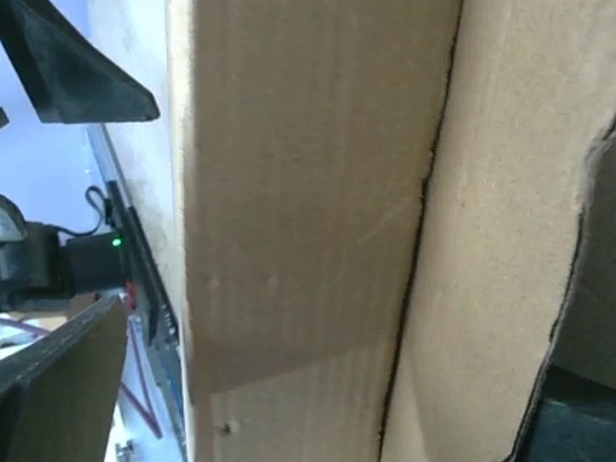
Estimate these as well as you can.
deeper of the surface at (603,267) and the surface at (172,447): the surface at (172,447)
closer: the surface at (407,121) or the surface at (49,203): the surface at (407,121)
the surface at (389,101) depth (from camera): 3.6 inches
